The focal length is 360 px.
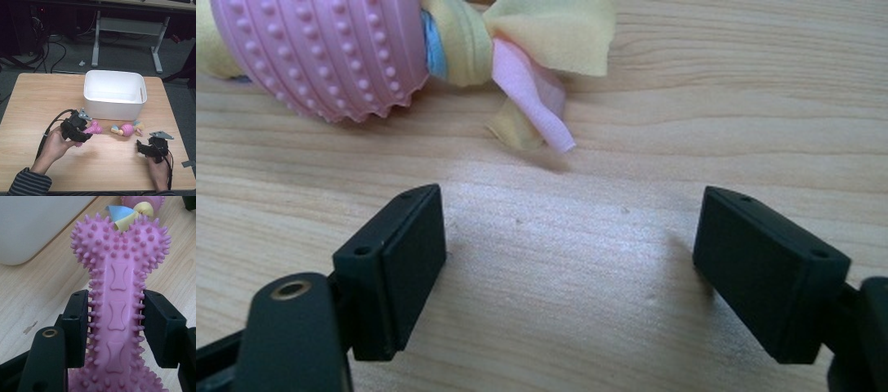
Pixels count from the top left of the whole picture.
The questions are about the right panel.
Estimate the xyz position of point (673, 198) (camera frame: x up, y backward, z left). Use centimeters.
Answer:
(-0.1, -11.1, -4.1)

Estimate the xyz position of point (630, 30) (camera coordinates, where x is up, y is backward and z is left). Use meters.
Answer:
(0.070, -0.149, -0.038)

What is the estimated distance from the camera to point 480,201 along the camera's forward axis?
11.1 centimetres

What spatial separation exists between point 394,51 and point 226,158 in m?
0.07

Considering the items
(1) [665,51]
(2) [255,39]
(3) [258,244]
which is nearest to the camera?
(2) [255,39]

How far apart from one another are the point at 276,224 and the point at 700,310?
126 mm

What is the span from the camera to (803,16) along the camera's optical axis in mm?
154

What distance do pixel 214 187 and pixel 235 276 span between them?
34mm

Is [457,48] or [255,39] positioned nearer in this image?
[255,39]

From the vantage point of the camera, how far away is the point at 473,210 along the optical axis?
4.31 inches

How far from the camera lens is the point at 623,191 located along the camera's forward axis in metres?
0.11

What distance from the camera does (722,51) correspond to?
143 mm

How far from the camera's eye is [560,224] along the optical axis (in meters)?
0.11

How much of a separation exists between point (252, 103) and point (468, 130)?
8.1 centimetres

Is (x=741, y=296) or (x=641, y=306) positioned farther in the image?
(x=641, y=306)

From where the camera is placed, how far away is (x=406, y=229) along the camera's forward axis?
71 mm

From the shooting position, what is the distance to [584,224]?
10.7cm
